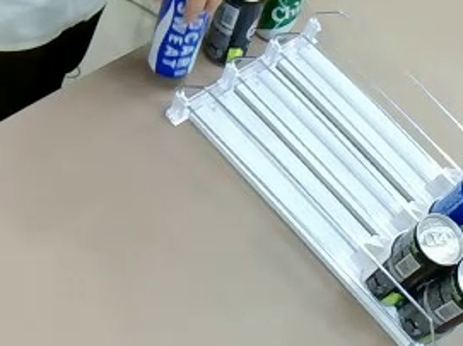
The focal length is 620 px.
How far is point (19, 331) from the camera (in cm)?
53.3
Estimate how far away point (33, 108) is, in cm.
62.9
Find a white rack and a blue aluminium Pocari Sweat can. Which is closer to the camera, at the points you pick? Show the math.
White rack: at (335, 155), depth ≈ 70.6 cm
Blue aluminium Pocari Sweat can: at (176, 43), depth ≈ 62.6 cm
Comparison: 62.6 < 70.6
Closer: blue aluminium Pocari Sweat can
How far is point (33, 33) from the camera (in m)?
0.806
